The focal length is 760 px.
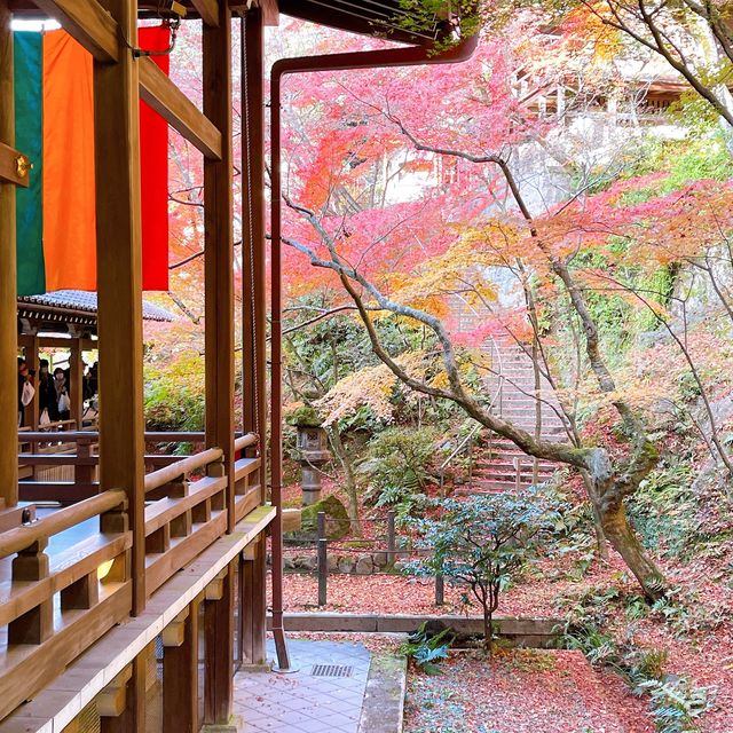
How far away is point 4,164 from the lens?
430 centimetres

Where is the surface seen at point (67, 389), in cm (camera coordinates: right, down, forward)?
(-441, 35, 1114)

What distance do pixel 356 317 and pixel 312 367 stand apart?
1.56 m

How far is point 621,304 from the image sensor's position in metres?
17.6

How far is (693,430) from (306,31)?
35.5ft

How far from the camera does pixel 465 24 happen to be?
264 inches

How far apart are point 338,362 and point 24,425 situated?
880 cm

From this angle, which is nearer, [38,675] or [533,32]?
[38,675]

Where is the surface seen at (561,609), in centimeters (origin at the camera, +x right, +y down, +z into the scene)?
(267, 333, 1036)

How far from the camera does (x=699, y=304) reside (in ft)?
50.4

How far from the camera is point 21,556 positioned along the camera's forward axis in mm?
2688

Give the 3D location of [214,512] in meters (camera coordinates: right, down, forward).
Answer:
(-1.12, 1.07, 5.57)

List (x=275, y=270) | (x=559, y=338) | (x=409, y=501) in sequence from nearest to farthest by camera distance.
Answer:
(x=275, y=270) → (x=409, y=501) → (x=559, y=338)

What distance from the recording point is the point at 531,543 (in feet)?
30.7

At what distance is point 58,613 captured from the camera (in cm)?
309

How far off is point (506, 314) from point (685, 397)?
4.00m

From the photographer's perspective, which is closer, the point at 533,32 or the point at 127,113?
the point at 127,113

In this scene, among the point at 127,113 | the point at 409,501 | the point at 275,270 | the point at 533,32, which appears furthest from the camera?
the point at 409,501

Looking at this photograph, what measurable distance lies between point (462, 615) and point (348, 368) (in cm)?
794

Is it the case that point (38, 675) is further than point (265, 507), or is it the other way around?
point (265, 507)

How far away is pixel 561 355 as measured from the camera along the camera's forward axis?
17734 millimetres

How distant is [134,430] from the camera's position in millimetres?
3607

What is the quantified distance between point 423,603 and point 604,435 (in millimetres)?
6600
